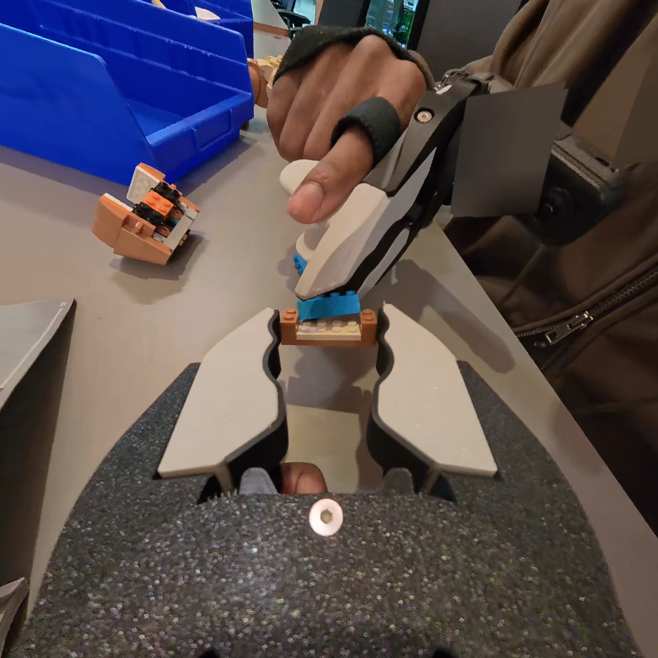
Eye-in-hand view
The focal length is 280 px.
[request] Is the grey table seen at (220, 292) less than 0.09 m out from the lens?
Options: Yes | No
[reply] No
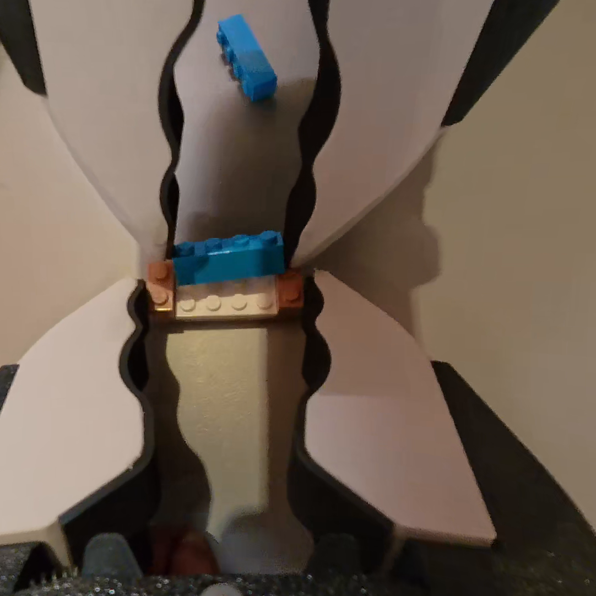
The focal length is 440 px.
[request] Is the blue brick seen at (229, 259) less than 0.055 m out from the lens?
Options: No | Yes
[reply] No
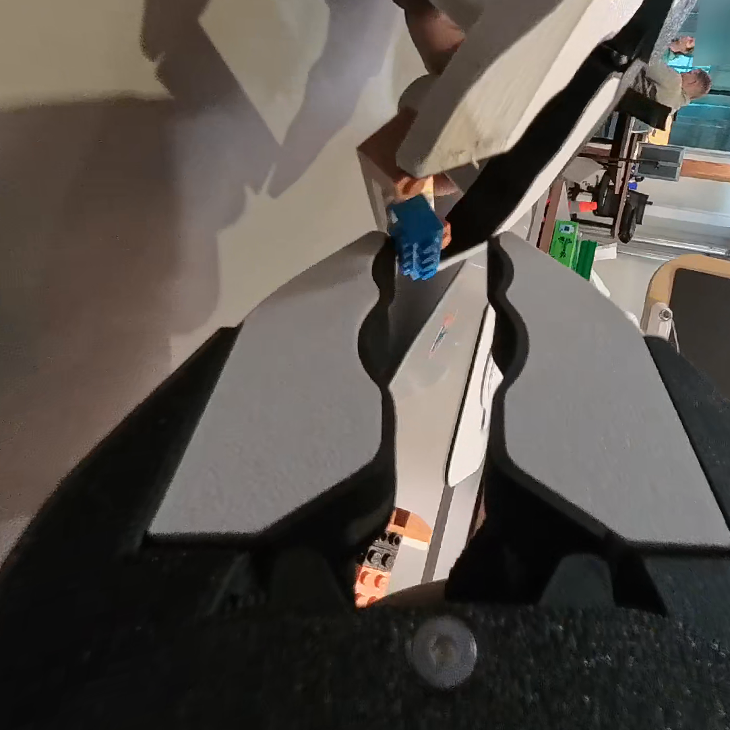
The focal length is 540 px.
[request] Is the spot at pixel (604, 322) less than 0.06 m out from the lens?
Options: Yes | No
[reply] No
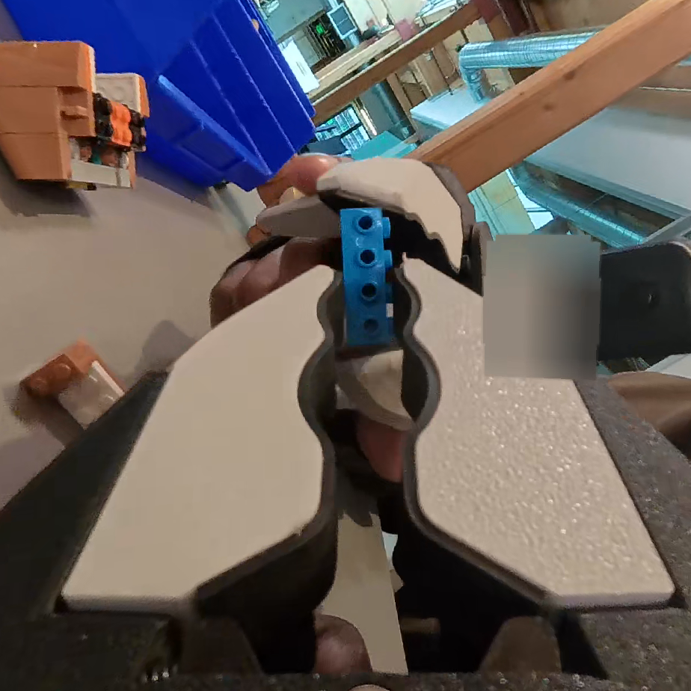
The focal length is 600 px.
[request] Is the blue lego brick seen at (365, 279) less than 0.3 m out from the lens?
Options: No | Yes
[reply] Yes
